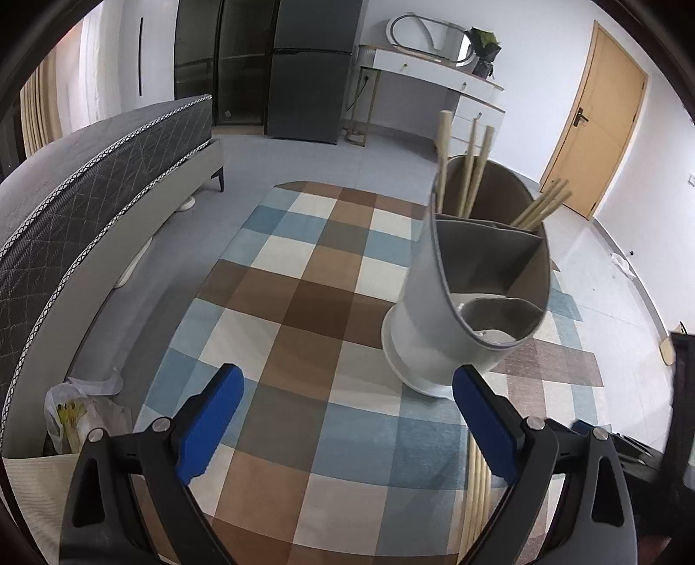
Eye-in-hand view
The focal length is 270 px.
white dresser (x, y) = (435, 74)
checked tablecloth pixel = (304, 304)
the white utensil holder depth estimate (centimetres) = 16.3
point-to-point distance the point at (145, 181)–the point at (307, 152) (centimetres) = 107.9
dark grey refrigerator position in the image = (304, 70)
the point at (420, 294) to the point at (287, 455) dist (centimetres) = 16.0
